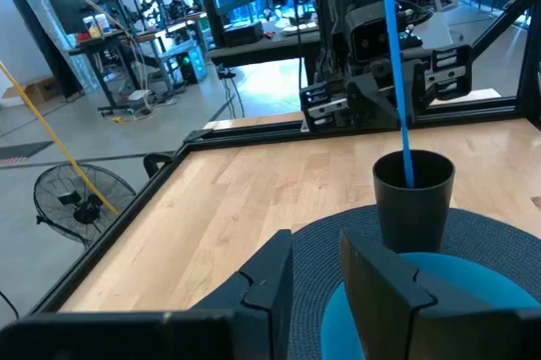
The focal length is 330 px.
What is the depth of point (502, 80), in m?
2.73
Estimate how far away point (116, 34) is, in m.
3.99
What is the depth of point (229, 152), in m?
0.74
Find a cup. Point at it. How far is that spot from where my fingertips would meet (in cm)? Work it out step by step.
Where the fingertips would meet: pixel (313, 240), depth ≈ 11.0 cm
Cup: pixel (413, 208), depth ≈ 30.0 cm
Ahead = object depth − fingertip depth = 30.0 − 11.0 = 19.0 cm
Right of the fingertips ≈ 11.0 cm
Down from the fingertips ≈ 0.4 cm
Total distance = √(ahead² + right² + down²) = √(19.0² + 11.0² + 0.4²) = 22.0 cm
